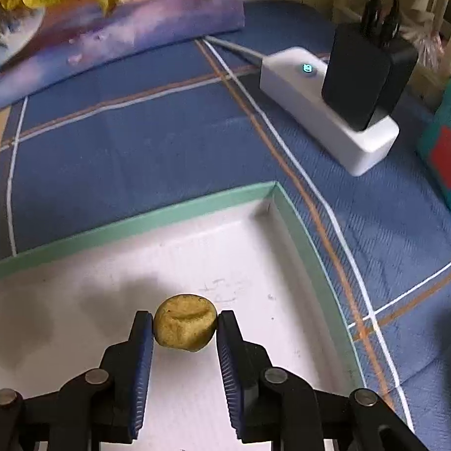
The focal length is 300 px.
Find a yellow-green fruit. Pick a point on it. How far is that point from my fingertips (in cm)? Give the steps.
Where the fingertips would meet: at (183, 324), depth: about 12.9 cm
Yellow-green fruit: at (183, 322), depth: about 10.6 cm
Ahead = object depth - fingertip depth = 10.6 - 12.9 = -2.3 cm
Right of the fingertips: about 0.0 cm
Down from the fingertips: about -0.7 cm
Distance = sqrt(ahead^2 + right^2 + down^2) = sqrt((-2.3)^2 + 0.0^2 + (-0.7)^2) = 2.4 cm
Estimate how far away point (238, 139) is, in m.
0.20
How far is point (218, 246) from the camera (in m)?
0.17
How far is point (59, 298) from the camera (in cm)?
16.9
